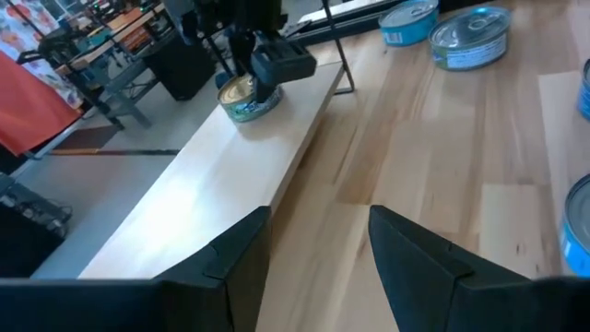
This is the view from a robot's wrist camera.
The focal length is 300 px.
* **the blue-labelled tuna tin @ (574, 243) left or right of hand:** Right
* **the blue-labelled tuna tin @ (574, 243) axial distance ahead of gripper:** 4.7 centimeters
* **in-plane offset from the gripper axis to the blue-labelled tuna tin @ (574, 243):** 14.7 centimeters to the right / 4.1 centimeters down
